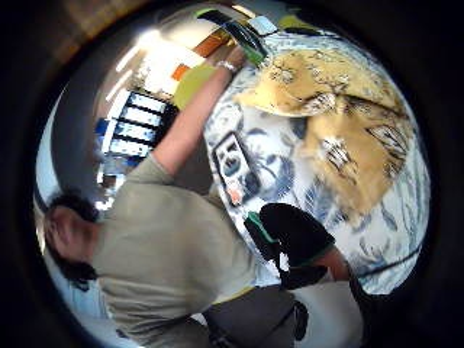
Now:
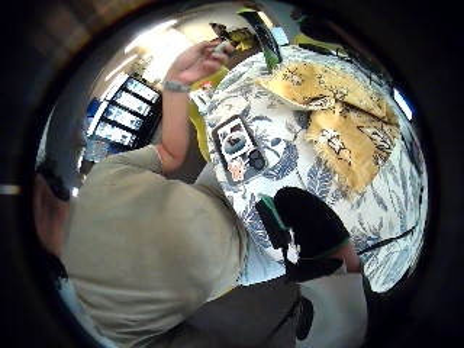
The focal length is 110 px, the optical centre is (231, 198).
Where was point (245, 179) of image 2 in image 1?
[244, 202]
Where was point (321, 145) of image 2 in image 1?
[319, 162]
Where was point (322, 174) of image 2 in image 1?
[321, 195]
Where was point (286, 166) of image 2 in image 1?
[282, 186]
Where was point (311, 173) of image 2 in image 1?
[308, 193]
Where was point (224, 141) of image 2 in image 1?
[222, 162]
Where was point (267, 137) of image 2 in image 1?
[262, 154]
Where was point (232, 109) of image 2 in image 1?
[227, 123]
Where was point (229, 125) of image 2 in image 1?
[225, 143]
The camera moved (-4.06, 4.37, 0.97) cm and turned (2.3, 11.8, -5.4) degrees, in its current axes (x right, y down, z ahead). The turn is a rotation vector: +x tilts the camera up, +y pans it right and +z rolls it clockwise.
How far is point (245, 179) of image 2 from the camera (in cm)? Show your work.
In image 1: (244, 202)
Lens distortion: small
Corrected for the turn = (244, 202) rotated by (-2.3, -11.8, 5.4) degrees = (221, 207)
Shift in y = 207 - 179 = 28 px
Pixels from centre = 207 - 198 = 9 px
Depth = (focal length * move down - pixels from centre * move ahead) / shift = (110 * 4.37 - 9 * 0.97) / 28 = (480.7 - 8.73) / 28 = 471.97 / 28 = 16.9 cm
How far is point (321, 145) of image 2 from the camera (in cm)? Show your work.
In image 1: (319, 162)
Lens distortion: too large to triangulate
Depth: about 11.5 cm
